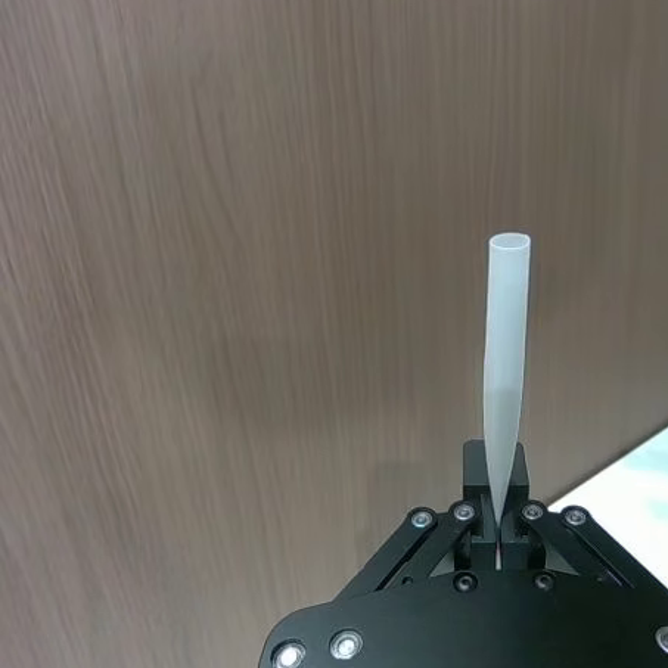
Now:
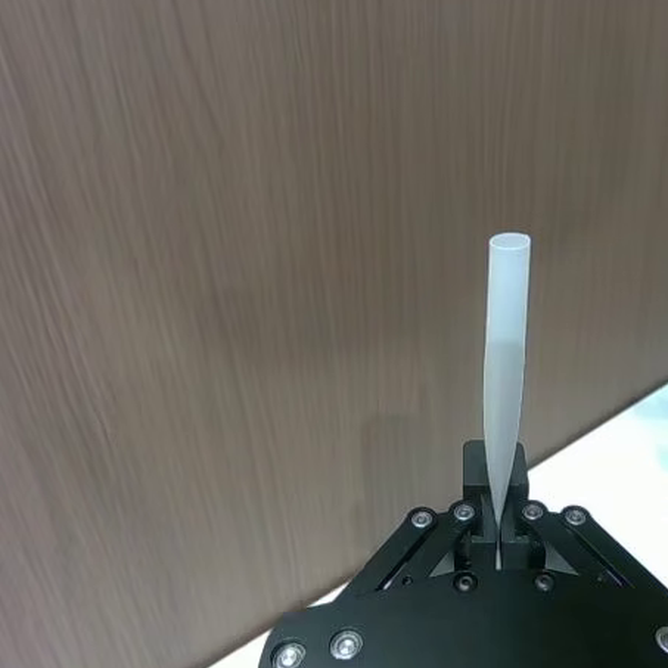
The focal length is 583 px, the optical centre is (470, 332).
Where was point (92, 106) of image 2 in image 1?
[131, 220]
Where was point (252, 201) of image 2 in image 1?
[264, 288]
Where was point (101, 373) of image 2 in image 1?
[130, 445]
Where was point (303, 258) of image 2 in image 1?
[308, 335]
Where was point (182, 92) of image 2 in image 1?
[205, 201]
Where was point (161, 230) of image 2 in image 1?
[185, 318]
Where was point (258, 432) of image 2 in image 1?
[268, 493]
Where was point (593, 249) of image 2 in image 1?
[578, 311]
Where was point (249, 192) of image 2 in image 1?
[262, 281]
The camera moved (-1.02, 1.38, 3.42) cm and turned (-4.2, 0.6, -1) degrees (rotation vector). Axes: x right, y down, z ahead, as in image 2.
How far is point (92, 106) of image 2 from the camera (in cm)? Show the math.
Same point in image 1: (131, 220)
Lens distortion: small
Corrected for the turn = (131, 220) rotated by (4.2, -0.6, 1) degrees = (119, 168)
Shift in y = 168 − 106 = 62 px
Pixels from centre = 168 − 332 = -164 px
Depth = (focal length × move down − pixels from centre × move ahead) / shift = (583 × 1.38 − (-164) × 3.42) / 62 = (804.54 − (-560.88)) / 62 = 1365.42 / 62 = 22.0 cm
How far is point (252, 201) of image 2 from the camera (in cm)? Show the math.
Same point in image 1: (264, 288)
Lens distortion: small
Corrected for the turn = (264, 288) rotated by (4.2, -0.6, 1) degrees = (256, 241)
Shift in y = 241 − 201 = 40 px
Pixels from centre = 241 − 332 = -91 px
Depth = (focal length × move down − pixels from centre × move ahead) / shift = (583 × 1.38 − (-91) × 3.42) / 40 = (804.54 − (-311.22)) / 40 = 1115.76 / 40 = 27.9 cm
